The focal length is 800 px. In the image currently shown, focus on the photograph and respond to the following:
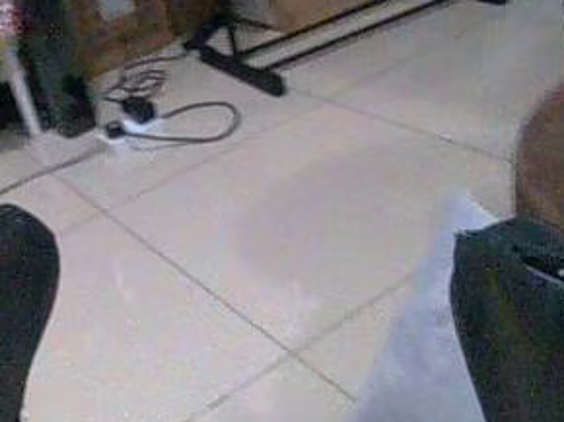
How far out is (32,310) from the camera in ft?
0.29

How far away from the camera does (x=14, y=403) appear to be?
0.271ft

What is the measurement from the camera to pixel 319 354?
105.7 cm

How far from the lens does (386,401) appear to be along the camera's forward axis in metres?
0.63

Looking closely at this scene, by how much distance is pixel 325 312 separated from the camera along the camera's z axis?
1126 millimetres

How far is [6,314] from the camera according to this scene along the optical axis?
3.13 inches

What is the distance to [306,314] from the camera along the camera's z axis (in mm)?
1128
